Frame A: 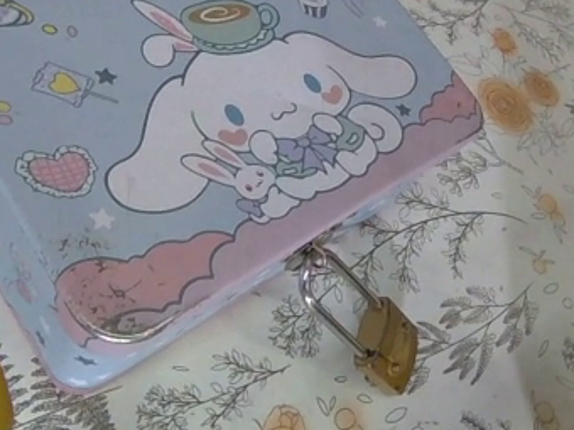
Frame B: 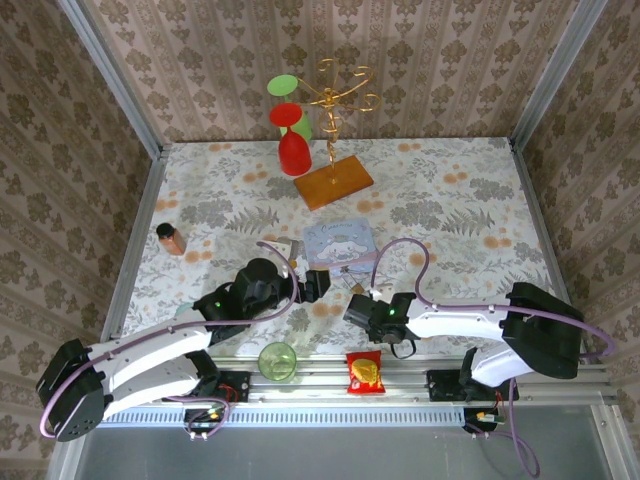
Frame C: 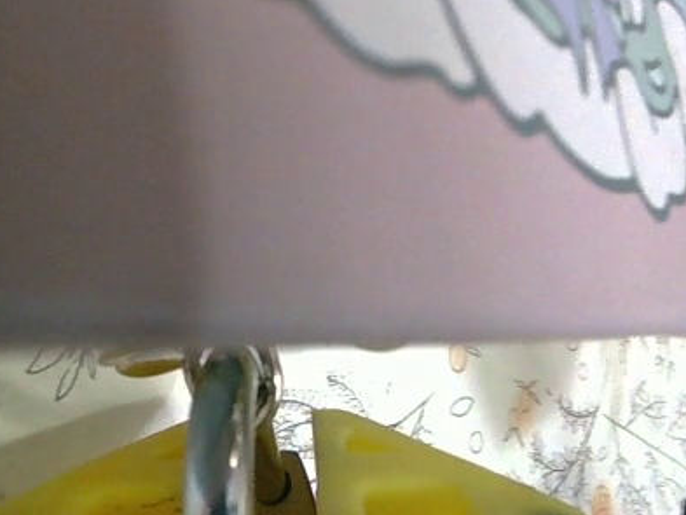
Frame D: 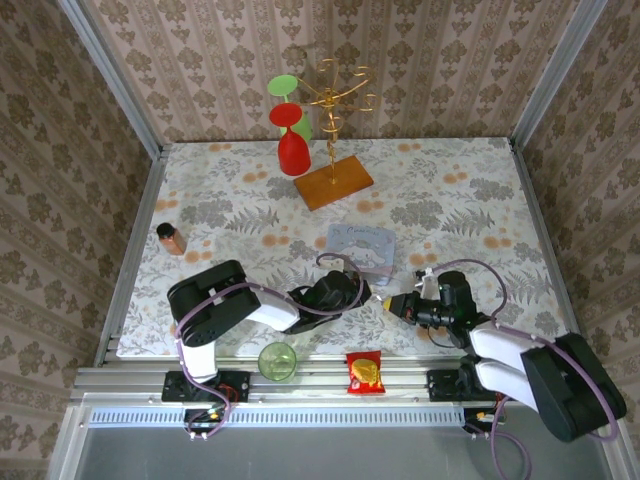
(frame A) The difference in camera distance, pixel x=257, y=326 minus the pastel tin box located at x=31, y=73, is 3.0 in.
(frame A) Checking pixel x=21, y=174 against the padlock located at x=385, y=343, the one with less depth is pixel x=21, y=174.
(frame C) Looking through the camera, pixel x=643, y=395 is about 11.6 in away.
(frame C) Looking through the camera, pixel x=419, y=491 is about 3.0 in away.
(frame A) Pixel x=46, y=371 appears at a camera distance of 8.7 in.
